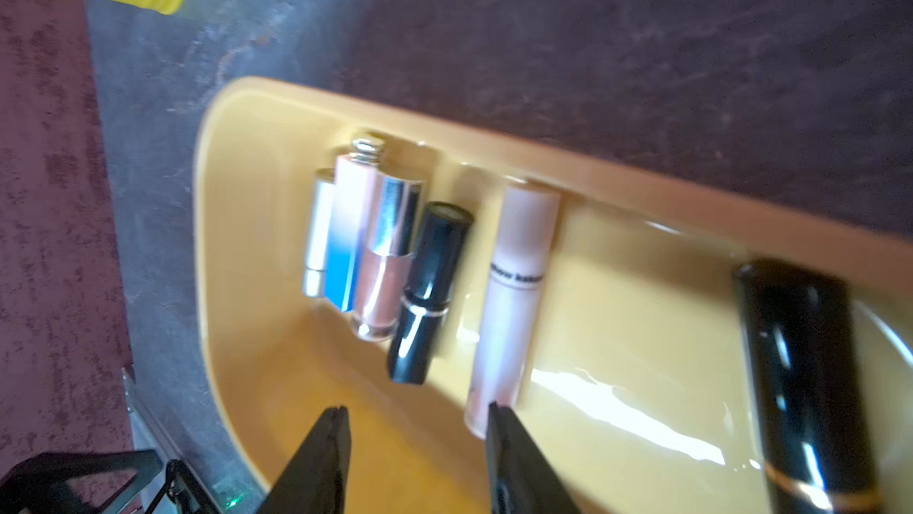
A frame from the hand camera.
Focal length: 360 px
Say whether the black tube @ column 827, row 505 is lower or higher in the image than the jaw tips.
Lower.
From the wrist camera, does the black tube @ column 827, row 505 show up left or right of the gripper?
Right.
